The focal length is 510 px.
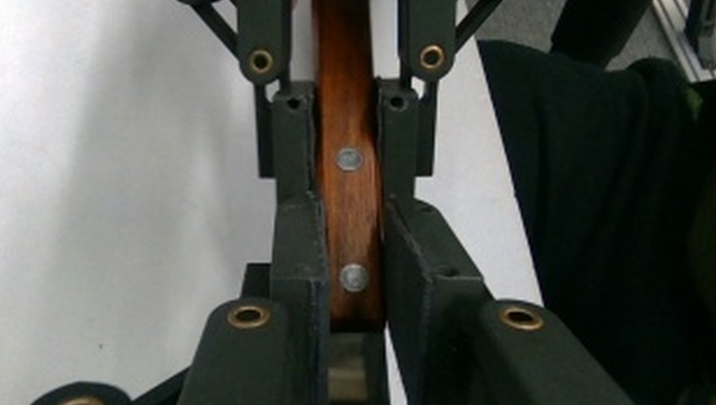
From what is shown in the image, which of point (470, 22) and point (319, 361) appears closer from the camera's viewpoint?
point (319, 361)

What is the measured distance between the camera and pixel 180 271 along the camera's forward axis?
148 mm

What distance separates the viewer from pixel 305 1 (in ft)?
0.659

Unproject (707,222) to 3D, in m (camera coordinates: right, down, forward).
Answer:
(0.149, 0.009, 0.231)

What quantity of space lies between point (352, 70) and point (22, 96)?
0.433 feet

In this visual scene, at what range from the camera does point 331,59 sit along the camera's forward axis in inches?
4.20

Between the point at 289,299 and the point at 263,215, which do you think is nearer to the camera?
the point at 289,299

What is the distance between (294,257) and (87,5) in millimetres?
170

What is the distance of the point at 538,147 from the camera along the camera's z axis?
28.3 cm

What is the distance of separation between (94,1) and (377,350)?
181 mm

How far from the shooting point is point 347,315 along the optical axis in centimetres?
9.1

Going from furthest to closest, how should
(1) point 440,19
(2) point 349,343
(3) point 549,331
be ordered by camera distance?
1. (1) point 440,19
2. (2) point 349,343
3. (3) point 549,331

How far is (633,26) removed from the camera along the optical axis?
1.299 ft

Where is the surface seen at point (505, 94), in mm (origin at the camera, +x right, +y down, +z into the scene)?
(83, -62, 297)

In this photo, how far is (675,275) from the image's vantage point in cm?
24.4

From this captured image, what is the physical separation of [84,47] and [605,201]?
253mm

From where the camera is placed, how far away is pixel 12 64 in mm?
171

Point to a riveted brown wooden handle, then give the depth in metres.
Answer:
(347, 199), 0.098 metres
